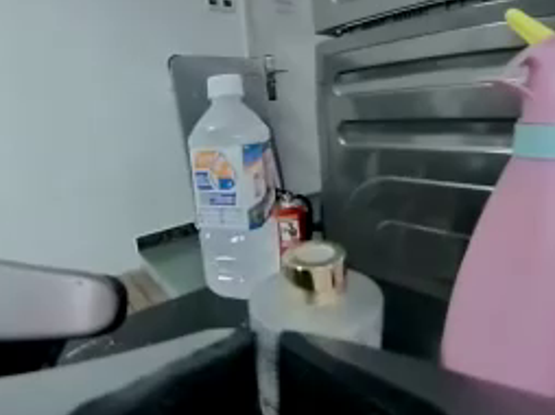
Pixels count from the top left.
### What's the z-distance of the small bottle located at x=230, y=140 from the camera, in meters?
0.264

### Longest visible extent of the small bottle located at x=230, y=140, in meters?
0.200

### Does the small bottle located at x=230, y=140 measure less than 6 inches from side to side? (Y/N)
Y

